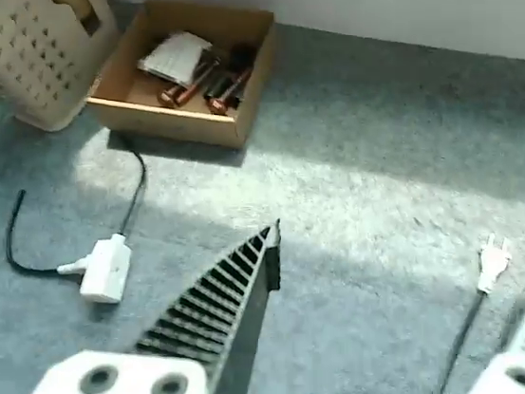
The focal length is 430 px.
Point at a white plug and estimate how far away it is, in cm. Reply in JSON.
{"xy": [104, 267], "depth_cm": 35.2}
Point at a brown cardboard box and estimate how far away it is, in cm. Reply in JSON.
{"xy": [123, 93], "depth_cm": 46.0}
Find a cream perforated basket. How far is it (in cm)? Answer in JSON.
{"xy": [51, 60], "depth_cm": 41.9}
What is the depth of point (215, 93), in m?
0.455
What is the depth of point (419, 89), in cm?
46.2
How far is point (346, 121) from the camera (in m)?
0.446
